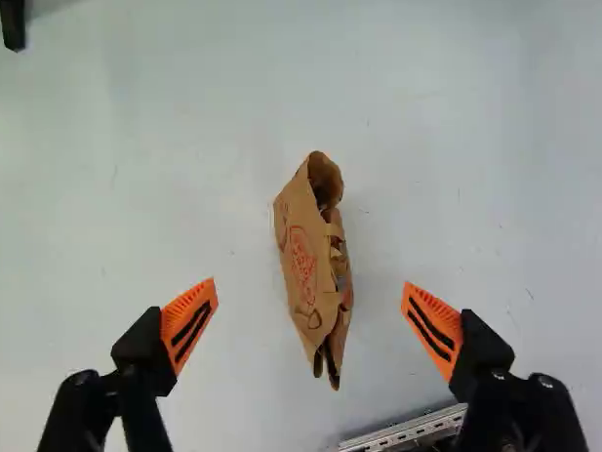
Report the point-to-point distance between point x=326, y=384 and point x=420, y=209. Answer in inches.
23.1 inches
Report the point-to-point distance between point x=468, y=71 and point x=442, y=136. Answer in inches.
7.6 inches
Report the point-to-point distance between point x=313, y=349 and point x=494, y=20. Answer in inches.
38.7 inches
